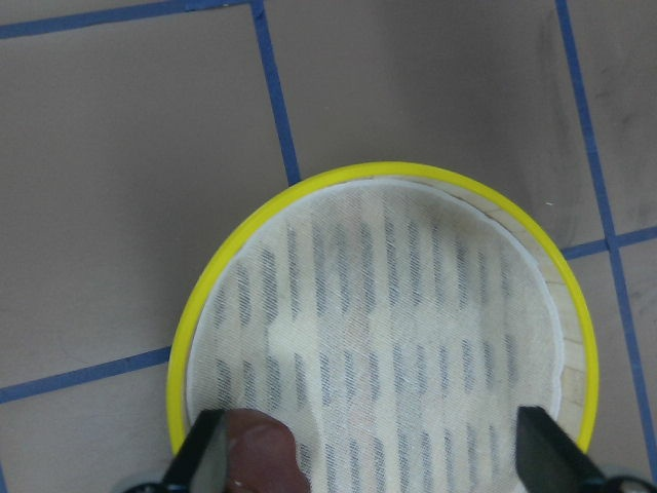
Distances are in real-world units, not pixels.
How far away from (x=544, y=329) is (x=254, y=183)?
0.214 meters

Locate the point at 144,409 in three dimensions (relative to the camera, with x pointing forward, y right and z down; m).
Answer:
(0.333, -0.133, 0.115)

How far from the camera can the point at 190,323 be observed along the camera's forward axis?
0.713 feet

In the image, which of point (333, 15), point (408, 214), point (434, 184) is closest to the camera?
point (434, 184)

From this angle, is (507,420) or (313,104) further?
(313,104)

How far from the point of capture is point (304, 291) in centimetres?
26.2

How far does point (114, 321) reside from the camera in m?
0.330

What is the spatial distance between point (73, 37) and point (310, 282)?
24.3cm

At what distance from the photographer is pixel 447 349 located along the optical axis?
27.4 centimetres

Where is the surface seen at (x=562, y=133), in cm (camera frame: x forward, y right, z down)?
(38.1, 18.4, -9.0)

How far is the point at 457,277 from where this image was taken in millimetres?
275

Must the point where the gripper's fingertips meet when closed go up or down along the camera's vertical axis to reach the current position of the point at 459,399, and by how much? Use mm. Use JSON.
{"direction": "down", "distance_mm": 30}

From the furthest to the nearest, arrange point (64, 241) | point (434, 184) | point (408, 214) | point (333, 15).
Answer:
point (333, 15), point (64, 241), point (408, 214), point (434, 184)

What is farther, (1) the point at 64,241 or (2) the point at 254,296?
(1) the point at 64,241

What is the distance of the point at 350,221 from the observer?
265 millimetres

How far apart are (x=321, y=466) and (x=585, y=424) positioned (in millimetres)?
142

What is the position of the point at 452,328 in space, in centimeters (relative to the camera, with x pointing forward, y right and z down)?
(27.4, 6.9, 4.8)

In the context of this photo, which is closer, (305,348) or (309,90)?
(305,348)

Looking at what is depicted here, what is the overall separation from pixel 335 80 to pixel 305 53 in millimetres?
29

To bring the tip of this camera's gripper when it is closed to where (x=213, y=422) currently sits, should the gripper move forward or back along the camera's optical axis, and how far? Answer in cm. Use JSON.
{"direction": "back", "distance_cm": 2.5}

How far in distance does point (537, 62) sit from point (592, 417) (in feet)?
0.889

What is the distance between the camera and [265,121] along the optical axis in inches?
13.61

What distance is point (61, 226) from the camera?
0.325m

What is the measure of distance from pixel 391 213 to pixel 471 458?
14.9cm

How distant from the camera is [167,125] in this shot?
0.336 meters

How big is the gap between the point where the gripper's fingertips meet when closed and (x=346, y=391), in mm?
108

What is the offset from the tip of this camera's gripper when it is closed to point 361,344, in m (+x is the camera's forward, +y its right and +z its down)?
(0.107, 0.004, -0.003)
